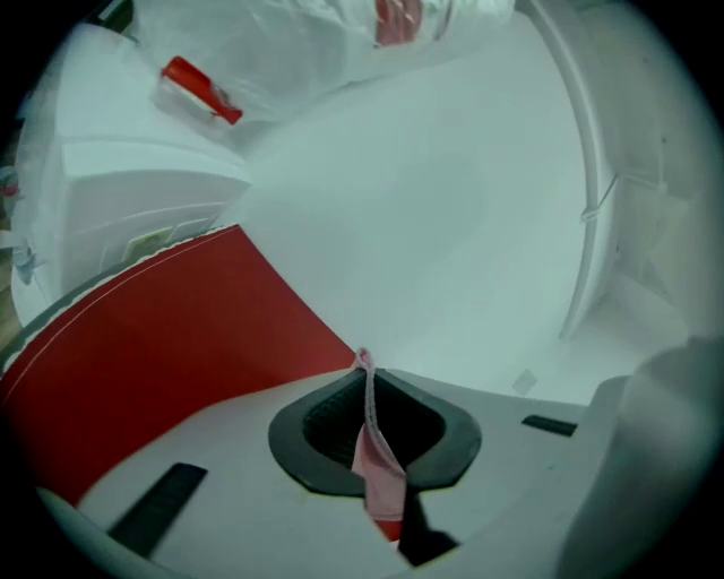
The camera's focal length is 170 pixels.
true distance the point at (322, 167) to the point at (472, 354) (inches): 32.8
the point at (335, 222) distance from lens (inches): 12.4
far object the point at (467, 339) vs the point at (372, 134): point at (467, 339)
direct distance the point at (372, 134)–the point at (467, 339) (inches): 27.4
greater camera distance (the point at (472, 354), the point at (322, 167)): point at (472, 354)
